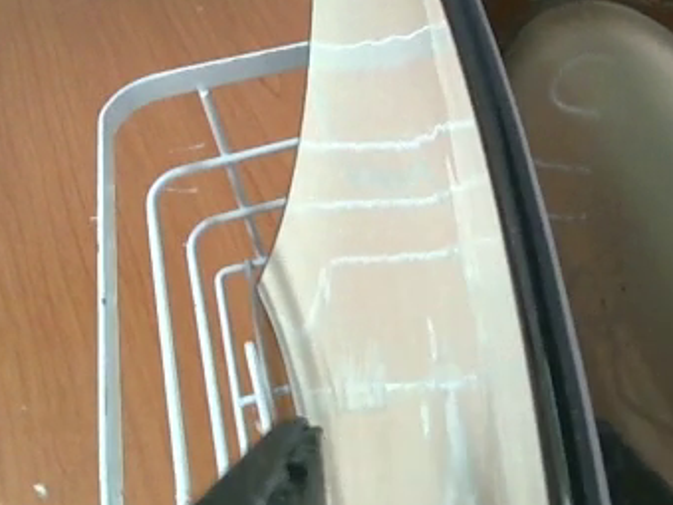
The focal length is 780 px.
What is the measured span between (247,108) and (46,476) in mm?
211

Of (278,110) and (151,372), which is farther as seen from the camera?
(278,110)

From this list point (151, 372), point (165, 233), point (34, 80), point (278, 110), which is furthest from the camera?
point (34, 80)

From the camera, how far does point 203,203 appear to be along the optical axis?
1.300 feet

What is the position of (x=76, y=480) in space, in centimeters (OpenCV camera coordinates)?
(-9.7, 8.5, 31.6)

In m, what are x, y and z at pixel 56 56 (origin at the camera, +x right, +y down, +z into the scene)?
(-0.170, -0.120, 0.489)

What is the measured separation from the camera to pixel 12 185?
1.383 ft

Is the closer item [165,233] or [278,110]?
[165,233]

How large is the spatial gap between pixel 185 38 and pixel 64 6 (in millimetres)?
98

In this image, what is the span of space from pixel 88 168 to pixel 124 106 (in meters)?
0.16

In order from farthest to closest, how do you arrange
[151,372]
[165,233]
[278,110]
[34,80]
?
[34,80] > [278,110] > [165,233] > [151,372]

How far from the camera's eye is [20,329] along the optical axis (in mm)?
364

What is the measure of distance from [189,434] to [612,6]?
0.784 feet

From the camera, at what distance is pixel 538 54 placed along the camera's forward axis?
16.5cm

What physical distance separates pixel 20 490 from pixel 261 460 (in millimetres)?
268

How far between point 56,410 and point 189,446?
60mm

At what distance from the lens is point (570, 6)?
156mm

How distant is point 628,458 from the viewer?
79 mm

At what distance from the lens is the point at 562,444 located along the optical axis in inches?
2.44

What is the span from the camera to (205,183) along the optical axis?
1.325 ft

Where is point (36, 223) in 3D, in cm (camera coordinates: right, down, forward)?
(-14.6, -1.5, 40.3)

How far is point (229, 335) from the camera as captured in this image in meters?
0.34

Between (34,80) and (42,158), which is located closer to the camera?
(42,158)
